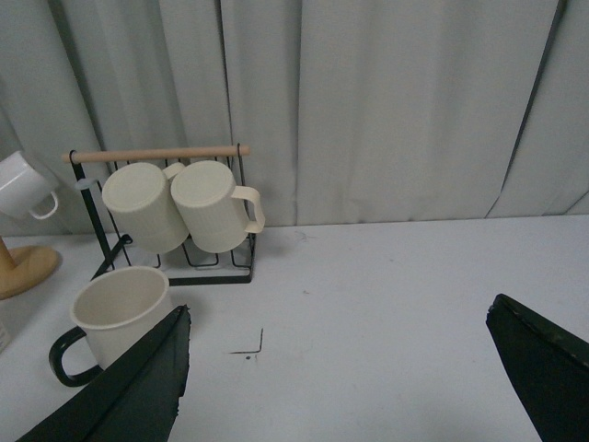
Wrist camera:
the small white mug at 135,192 lateral side: left
the cup at 125,301 left or right of hand: left
TCP to the small white mug at 135,192 along tool axis (millimetres): 309
